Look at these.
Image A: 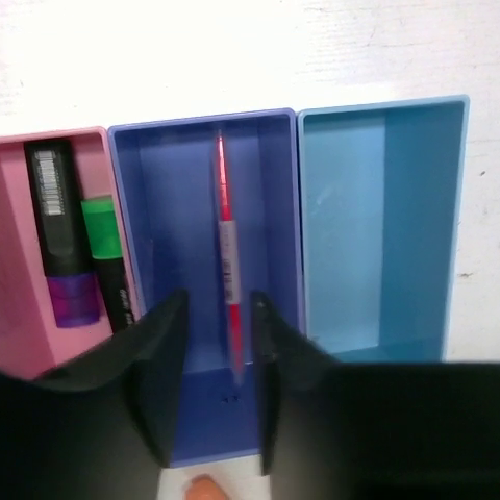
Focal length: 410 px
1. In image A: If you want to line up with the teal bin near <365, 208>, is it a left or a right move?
Right
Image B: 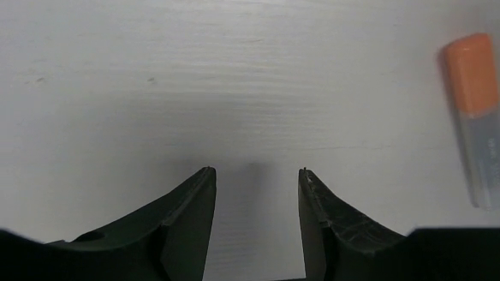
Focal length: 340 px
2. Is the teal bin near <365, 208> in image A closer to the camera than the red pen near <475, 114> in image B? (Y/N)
N
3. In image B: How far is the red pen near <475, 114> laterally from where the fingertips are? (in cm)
12.6cm right
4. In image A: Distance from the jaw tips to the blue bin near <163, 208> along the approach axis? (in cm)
About 8.8cm
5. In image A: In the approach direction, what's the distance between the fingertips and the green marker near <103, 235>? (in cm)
About 6.6cm
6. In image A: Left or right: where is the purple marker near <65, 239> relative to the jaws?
Left
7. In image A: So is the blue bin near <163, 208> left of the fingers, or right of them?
Left
